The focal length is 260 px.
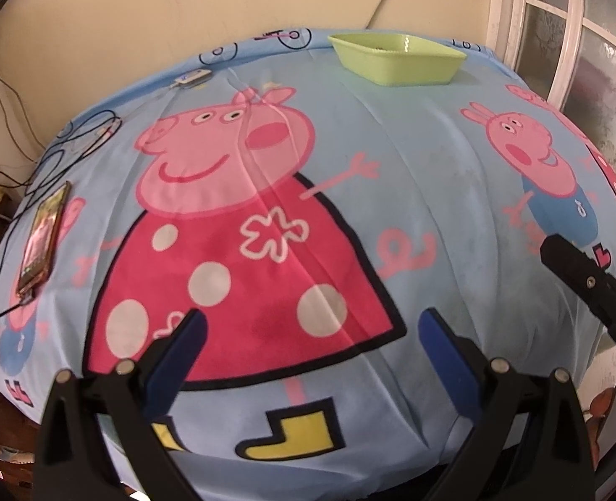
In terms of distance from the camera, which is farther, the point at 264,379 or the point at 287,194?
the point at 287,194

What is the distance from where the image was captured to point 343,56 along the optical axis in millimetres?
303

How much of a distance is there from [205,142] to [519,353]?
0.312m

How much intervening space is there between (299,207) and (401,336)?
102 mm

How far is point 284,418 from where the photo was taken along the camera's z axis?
0.104m

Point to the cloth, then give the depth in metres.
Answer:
(426, 195), 0.167 metres

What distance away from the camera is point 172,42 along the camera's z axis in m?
0.348

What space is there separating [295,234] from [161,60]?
54.2cm

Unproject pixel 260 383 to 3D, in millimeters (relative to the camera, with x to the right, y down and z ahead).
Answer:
(-24, 65, 114)

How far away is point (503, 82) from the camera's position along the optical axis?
30.9cm

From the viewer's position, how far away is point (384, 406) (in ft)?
0.337

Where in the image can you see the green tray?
(396, 62)

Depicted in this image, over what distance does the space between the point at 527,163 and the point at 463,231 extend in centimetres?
14.7

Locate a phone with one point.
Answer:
[43,235]

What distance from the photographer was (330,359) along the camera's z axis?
118 millimetres

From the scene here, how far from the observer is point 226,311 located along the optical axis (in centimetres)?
13.7

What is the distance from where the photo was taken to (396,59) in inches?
9.02

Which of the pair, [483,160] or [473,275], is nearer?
[473,275]

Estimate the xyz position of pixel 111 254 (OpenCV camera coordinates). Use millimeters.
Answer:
(-158, 5, 164)
